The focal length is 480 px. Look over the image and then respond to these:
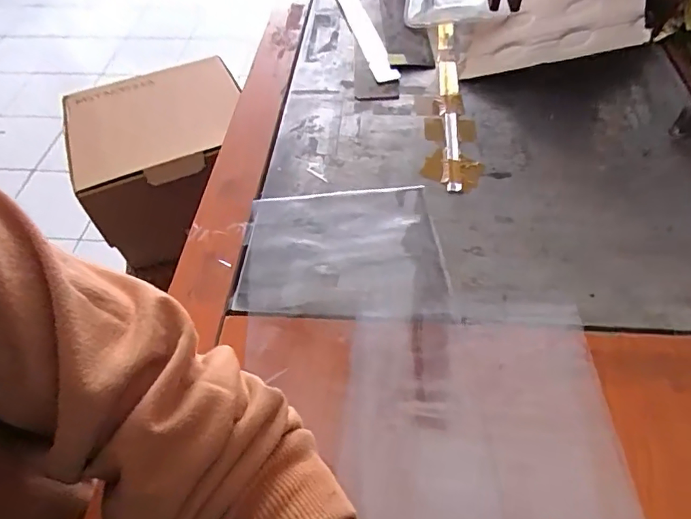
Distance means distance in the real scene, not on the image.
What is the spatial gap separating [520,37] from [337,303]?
355mm

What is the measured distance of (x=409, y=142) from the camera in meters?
0.452

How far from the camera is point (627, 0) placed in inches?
18.48

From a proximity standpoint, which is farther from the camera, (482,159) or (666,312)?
(482,159)

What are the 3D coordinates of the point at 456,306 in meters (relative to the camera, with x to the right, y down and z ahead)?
(0.078, 0.033, 0.340)

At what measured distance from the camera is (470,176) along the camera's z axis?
418 millimetres

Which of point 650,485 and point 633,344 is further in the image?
point 633,344

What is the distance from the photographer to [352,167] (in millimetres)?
434

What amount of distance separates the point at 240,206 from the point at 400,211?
0.137 metres

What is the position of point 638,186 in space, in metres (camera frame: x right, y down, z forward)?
(0.240, -0.060, 0.396)

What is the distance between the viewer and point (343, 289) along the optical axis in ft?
1.150

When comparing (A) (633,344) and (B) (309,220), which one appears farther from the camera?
(B) (309,220)

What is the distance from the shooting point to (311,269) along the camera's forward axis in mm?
364

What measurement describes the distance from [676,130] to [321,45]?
1.251 ft

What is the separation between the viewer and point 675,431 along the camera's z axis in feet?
0.927

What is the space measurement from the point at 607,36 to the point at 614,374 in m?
0.314

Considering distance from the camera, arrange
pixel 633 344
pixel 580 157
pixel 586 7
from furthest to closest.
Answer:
1. pixel 586 7
2. pixel 580 157
3. pixel 633 344

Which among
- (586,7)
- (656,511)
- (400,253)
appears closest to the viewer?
(656,511)

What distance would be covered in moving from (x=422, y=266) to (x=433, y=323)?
1.94 inches

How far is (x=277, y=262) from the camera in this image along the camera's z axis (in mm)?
368

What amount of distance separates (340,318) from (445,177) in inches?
6.56

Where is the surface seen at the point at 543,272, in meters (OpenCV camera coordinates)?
(0.142, 0.009, 0.346)

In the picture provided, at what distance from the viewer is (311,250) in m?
0.377
